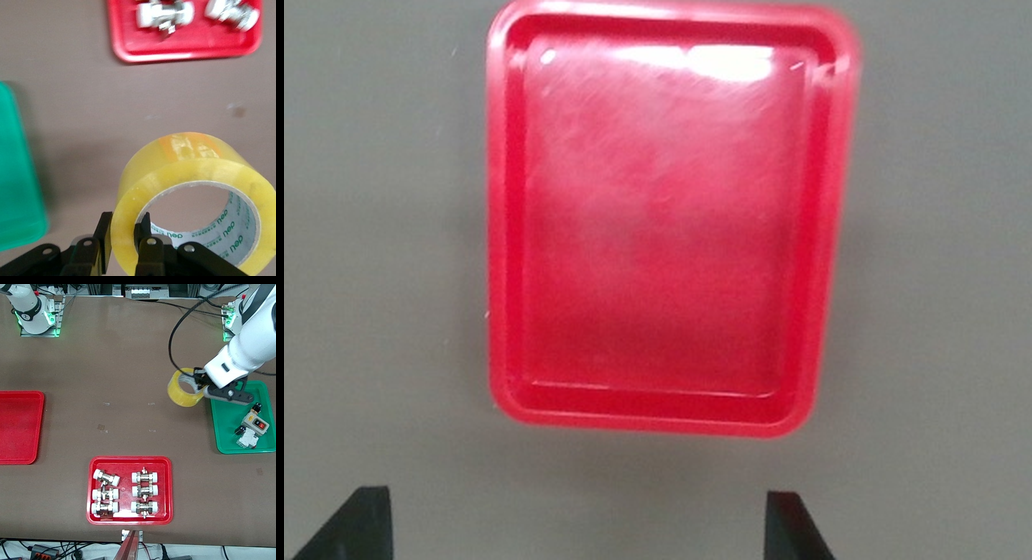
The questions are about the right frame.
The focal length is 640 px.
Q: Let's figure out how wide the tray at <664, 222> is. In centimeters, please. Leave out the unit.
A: 26.8
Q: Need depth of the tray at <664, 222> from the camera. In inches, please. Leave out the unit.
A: 20.1
